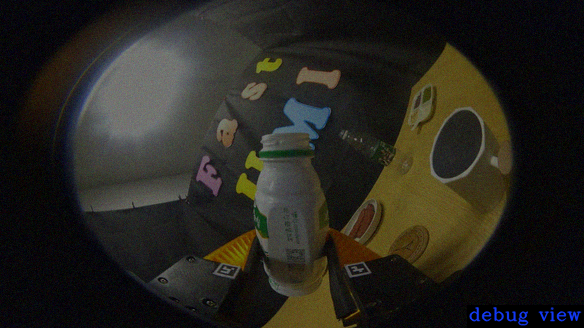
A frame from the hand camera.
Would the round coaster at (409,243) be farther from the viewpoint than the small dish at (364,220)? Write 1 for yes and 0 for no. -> 0
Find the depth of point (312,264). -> 3.5in.
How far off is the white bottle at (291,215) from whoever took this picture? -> 3.4in.
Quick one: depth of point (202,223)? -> 37.0in.
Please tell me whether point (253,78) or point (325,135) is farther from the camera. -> Point (253,78).
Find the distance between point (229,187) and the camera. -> 38.1in.
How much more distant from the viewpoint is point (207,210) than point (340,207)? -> 11.8in.
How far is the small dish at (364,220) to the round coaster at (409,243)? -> 8.7in.
